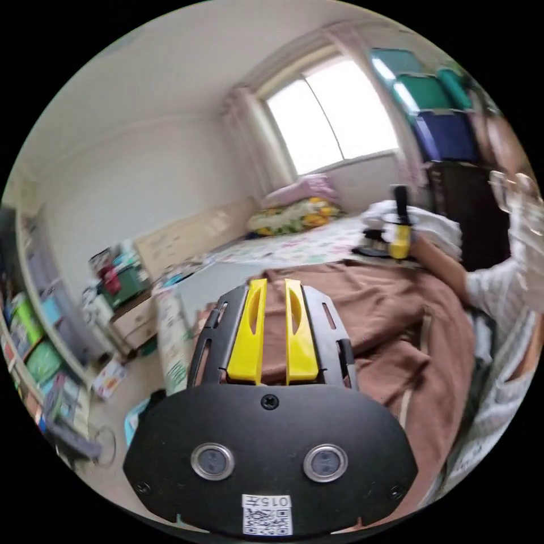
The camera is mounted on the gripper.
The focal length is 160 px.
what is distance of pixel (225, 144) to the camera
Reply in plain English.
Pixel (225, 144) has a depth from the camera of 8.0 feet.

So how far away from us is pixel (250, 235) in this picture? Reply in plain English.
The distance from the camera to pixel (250, 235) is 8.0 feet.

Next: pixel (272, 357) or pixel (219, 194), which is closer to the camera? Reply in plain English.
Of the two, pixel (272, 357) and pixel (219, 194), the one nearest the camera is pixel (272, 357).

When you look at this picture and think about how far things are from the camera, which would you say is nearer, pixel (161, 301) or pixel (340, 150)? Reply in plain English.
Of pixel (161, 301) and pixel (340, 150), the lower depth value goes to pixel (161, 301).

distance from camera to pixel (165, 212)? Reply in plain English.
Along the camera's viewing axis, pixel (165, 212) is 6.6 feet out.

